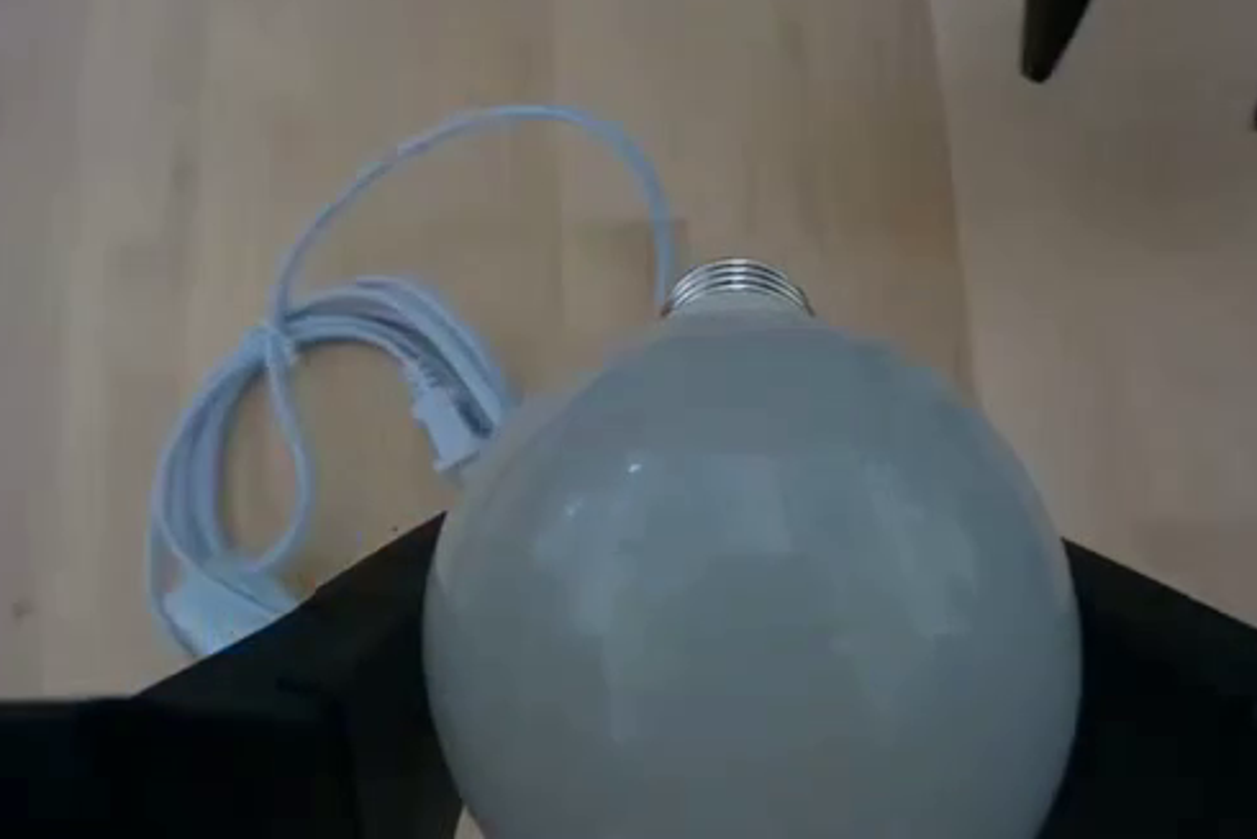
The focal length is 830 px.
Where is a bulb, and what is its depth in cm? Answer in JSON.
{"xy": [750, 645], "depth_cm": 6.2}
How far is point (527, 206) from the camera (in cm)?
28.6
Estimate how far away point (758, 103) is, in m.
0.29
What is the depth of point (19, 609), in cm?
27.6
